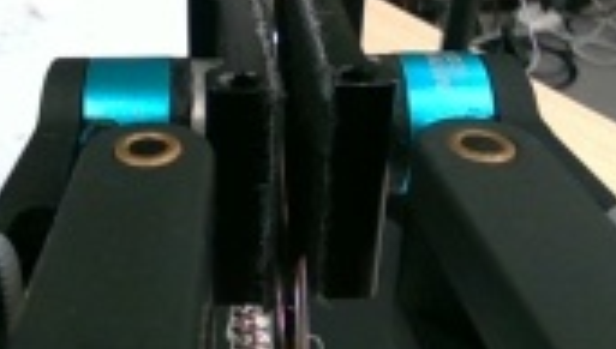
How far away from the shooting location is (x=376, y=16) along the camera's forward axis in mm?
533

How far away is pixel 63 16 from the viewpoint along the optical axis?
1.653 ft

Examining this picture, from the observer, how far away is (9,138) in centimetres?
42.3

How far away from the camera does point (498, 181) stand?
0.07m

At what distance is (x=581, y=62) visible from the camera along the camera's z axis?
1.54 metres

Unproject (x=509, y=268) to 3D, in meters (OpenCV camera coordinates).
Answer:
(0.015, 0.007, 0.063)

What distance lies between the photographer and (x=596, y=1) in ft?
5.50

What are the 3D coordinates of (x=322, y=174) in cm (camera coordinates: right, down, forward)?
(0.1, 0.0, 8.9)

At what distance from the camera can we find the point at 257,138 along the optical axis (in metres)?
0.09

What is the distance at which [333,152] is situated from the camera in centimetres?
8.6

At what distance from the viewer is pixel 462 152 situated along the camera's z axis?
7.6 cm
